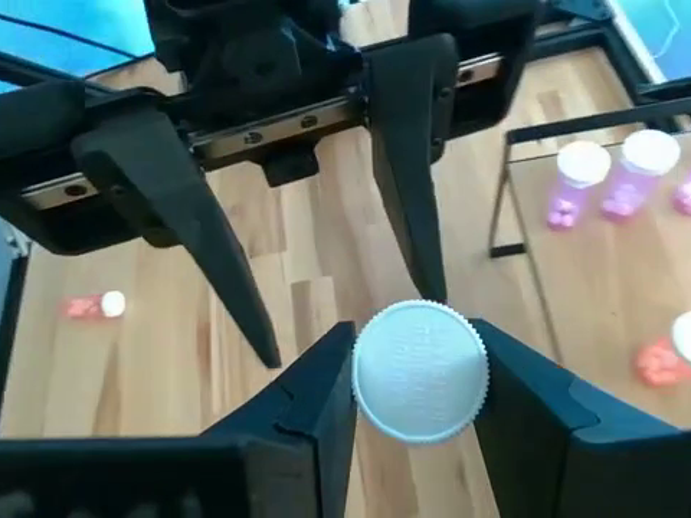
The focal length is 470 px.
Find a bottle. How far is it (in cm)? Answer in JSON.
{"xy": [651, 150], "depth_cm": 24.8}
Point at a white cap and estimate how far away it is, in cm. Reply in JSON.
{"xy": [421, 367], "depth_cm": 8.9}
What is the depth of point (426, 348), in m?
0.09
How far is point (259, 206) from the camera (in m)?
0.52
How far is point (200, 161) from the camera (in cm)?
15.6
